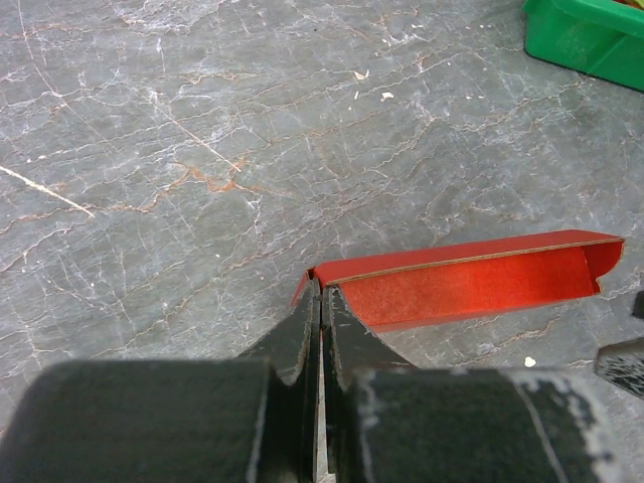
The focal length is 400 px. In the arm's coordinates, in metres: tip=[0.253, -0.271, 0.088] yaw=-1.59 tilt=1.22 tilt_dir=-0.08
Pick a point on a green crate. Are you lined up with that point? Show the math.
Green crate: at (594, 37)
Where the gripper would land if lowered straight down: (302, 325)
Gap right in the image ≈ 0.207 m
Gap up in the image ≈ 0.205 m
Image right, in the arm's axes = (cos(yaw), sin(yaw)) = (cos(-1.59), sin(-1.59)) = (-0.019, -1.000)
Image up, in the arm's axes = (-sin(yaw), cos(yaw)) = (1.000, -0.019)
Move = gap right × image right + gap up × image up = 0.207 × (-0.019, -1.000) + 0.205 × (1.000, -0.019) = (0.201, -0.211) m
Goal = tip + move = (0.253, -0.271) + (0.201, -0.211) = (0.454, -0.482) m
Distance to move = √(0.201² + (-0.211)²) = 0.291 m
Lined up (within 0.02 m)? 0.291 ≥ 0.02, so no
